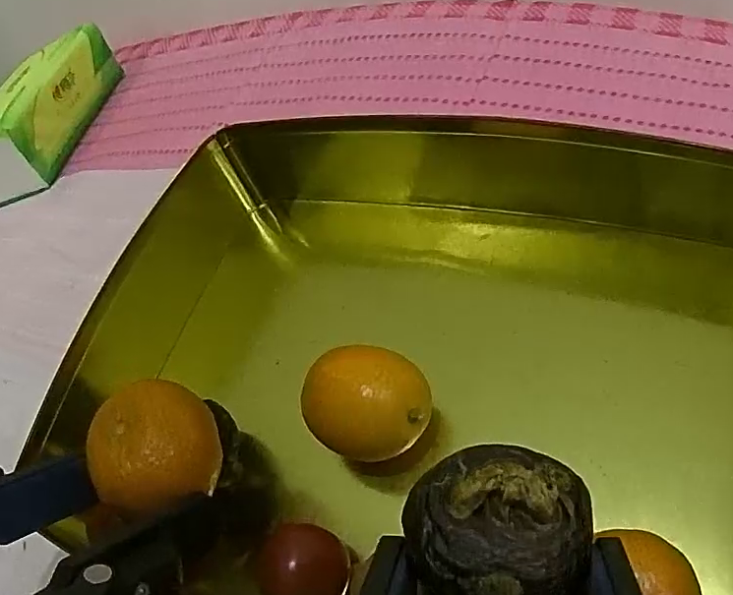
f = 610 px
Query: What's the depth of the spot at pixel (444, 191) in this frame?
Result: ~0.241 m
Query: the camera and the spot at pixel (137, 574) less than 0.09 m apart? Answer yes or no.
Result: no
